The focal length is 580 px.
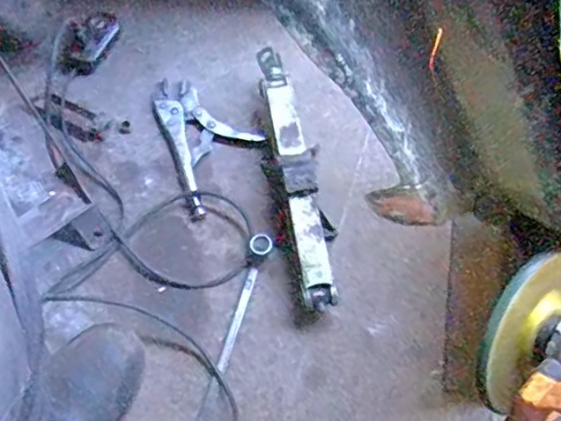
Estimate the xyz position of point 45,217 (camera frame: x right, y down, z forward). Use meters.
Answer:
(-0.290, 0.008, 0.706)

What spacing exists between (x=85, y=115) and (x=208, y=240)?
25.2 centimetres

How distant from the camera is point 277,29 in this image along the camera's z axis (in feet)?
2.875

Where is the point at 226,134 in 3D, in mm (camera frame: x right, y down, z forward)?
(-76, -107, 813)

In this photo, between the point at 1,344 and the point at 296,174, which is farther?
the point at 296,174

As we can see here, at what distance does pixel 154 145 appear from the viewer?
80.6cm

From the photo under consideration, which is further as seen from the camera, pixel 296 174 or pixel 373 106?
pixel 296 174

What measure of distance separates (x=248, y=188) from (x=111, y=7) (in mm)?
338

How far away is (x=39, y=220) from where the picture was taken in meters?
0.702

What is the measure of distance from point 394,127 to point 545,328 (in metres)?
0.166

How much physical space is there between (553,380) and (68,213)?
0.608 m

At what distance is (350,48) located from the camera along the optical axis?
0.559ft

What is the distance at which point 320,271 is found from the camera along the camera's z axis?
2.279ft

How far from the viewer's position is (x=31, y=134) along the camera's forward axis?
2.624 ft

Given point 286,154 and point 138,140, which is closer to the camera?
point 286,154

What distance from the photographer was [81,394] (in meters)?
0.632

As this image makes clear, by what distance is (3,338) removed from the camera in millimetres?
329

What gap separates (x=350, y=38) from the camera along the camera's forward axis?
169 mm

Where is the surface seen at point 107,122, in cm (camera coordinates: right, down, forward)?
(-24.4, -12.4, 81.2)

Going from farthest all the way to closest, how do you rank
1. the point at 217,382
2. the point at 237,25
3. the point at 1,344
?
1. the point at 237,25
2. the point at 217,382
3. the point at 1,344

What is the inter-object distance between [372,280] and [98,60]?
499 millimetres

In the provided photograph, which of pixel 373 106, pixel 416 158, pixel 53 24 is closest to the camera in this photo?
pixel 373 106

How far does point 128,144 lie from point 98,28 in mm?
178
